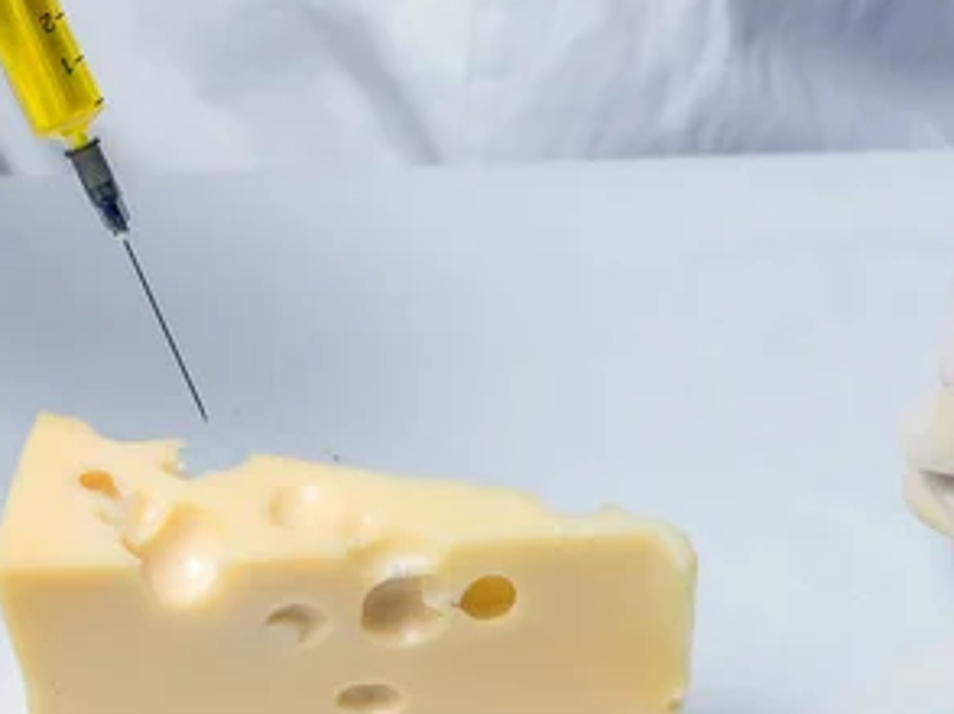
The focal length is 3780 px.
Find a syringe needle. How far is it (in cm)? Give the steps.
Location: (163, 326)
Edges: (124, 235), (206, 420)
Apparent size = sqrt((206 - 124)^2 + (420 - 235)^2) = 202 px
Real size ≈ 3.9 cm
Depth = focal length * real size / apparent size = 3780 * 3.9 / 202 = 73.0 cm
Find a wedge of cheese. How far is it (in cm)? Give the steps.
Location: (326, 631)
Edges: (1, 598), (683, 663)
Apparent size = sqrt((683 - 1)^2 + (663 - 598)^2) = 685 px
Real size ≈ 11.0 cm
Depth = focal length * real size / apparent size = 3780 * 11.0 / 685 = 60.7 cm
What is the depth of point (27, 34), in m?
0.655
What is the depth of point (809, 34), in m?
0.843
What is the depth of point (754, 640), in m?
0.649
